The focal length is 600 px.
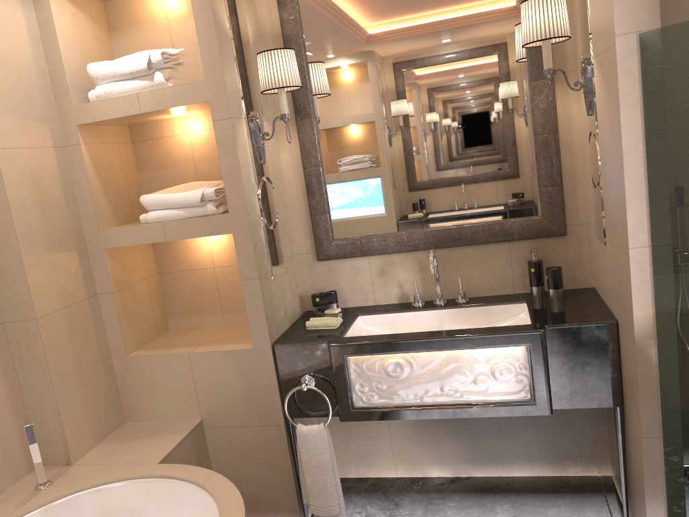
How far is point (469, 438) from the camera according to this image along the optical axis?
2791mm

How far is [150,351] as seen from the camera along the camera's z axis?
8.77 feet

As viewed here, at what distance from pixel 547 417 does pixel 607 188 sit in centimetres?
114

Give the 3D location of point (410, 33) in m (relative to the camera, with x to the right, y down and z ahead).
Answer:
(0.28, -0.96, 2.55)

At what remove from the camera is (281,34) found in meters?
2.70

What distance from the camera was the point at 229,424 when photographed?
2585 millimetres

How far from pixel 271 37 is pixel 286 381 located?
1.53 metres

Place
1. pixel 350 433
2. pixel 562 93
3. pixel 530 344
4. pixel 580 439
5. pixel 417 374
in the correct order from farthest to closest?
pixel 350 433 > pixel 580 439 > pixel 562 93 > pixel 417 374 > pixel 530 344

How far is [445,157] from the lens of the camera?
8.60 ft

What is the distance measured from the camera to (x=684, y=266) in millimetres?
3852

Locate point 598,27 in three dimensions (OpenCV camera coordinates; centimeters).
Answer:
(83, -76, 196)

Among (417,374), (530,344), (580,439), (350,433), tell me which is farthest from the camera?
(350,433)

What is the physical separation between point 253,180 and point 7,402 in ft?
4.16

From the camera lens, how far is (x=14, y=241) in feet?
7.24

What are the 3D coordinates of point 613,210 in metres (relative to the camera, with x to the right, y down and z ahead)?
(0.91, -0.16, 2.03)

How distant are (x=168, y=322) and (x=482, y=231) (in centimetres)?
159

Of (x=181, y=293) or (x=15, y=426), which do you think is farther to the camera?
(x=181, y=293)

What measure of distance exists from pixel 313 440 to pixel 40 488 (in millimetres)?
1021

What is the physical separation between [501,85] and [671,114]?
218 cm

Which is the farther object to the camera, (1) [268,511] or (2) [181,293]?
(2) [181,293]

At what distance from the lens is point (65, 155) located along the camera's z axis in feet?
8.19

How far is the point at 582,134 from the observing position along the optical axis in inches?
98.2

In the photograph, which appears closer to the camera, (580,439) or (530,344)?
(530,344)
